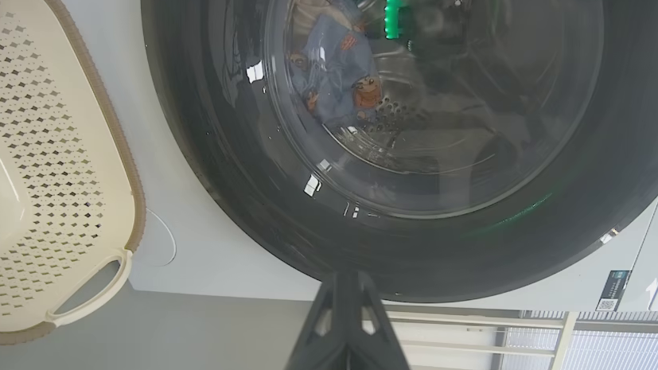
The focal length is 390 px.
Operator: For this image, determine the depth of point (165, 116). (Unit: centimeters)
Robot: It's about 39.0 centimeters away.
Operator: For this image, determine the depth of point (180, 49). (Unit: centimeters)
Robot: It's about 35.2 centimeters away.
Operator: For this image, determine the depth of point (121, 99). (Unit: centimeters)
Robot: It's about 42.9 centimeters away.
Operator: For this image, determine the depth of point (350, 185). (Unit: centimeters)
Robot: It's about 43.0 centimeters away.
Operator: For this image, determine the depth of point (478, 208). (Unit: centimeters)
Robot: It's about 37.8 centimeters away.
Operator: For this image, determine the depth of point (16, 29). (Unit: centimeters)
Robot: It's about 37.5 centimeters away.
